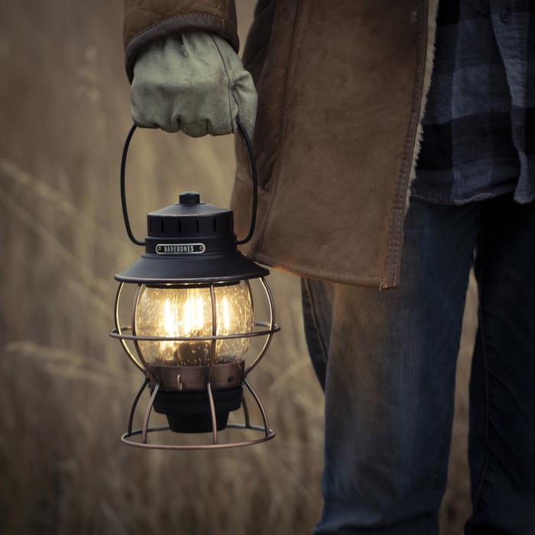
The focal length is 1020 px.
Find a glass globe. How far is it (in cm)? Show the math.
Pixel: (192, 322)
Opposite edges: (134, 324), (251, 321)
Apparent span = √((251 − 134)² + (324 − 321)²) = 117 px
Real span ≈ 11.4 cm
Distance from the camera = focal length × real span / apparent span = 1020 × 11.4 / 117 = 99.4 cm
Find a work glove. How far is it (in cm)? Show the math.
Pixel: (192, 86)
Opposite edges: (134, 76), (255, 97)
Apparent span = √((255 − 134)² + (97 − 76)²) = 123 px
Real span ≈ 11.3 cm
Distance from the camera = focal length × real span / apparent span = 1020 × 11.3 / 123 = 93.7 cm
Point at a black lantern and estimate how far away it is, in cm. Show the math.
Pixel: (192, 318)
Opposite edges: (197, 446), (238, 121)
Apparent span = √((238 − 197)² + (446 − 121)²) = 328 px
Real span ≈ 31.5 cm
Distance from the camera = focal length × real span / apparent span = 1020 × 31.5 / 328 = 98.0 cm
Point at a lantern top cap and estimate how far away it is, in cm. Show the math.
Pixel: (189, 207)
Opposite edges: (148, 214), (227, 208)
Apparent span = √((227 − 148)² + (214 − 208)²) = 79 px
Real span ≈ 7.6 cm
Distance from the camera = focal length × real span / apparent span = 1020 × 7.6 / 79 = 98.1 cm
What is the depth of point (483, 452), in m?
1.162
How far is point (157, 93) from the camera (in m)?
0.940
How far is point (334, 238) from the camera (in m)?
0.990
